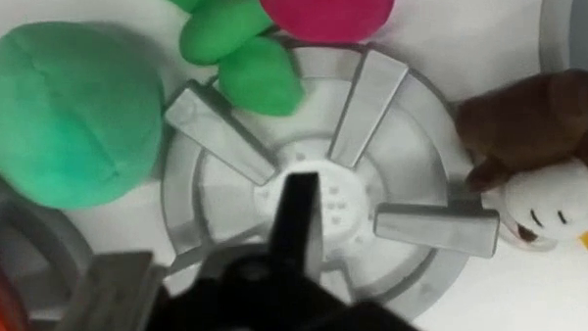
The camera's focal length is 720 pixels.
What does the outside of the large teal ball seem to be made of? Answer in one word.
Fabric

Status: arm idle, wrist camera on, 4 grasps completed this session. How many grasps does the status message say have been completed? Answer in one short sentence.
The status message says 4 grasps have been completed.

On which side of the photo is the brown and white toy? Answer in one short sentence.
It is on the right side.

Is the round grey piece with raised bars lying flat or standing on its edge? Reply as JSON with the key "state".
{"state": "flat"}

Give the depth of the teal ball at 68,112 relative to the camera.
9.9 inches

